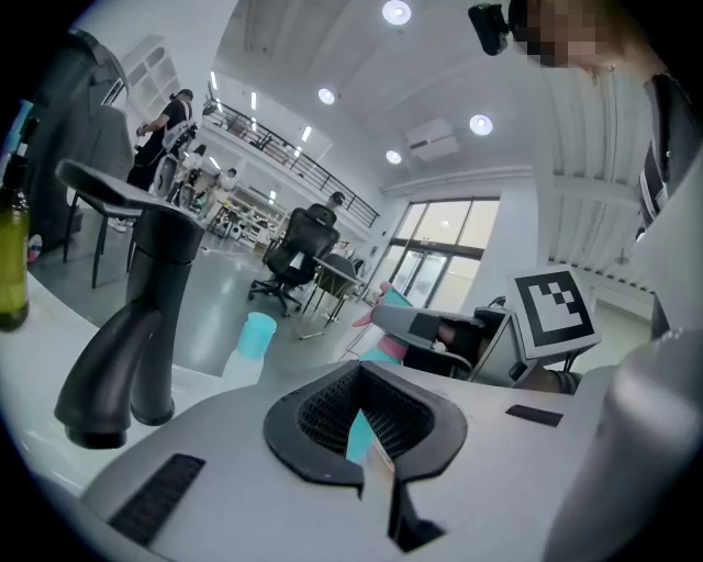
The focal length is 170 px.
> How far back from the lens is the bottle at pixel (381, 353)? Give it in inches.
6.6 in
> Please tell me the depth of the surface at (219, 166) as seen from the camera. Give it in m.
3.907 m
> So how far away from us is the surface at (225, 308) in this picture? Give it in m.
1.078 m
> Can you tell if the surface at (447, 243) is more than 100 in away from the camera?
yes
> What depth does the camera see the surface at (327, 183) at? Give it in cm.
542.7 cm
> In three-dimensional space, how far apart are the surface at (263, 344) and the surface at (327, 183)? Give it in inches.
252.8 in
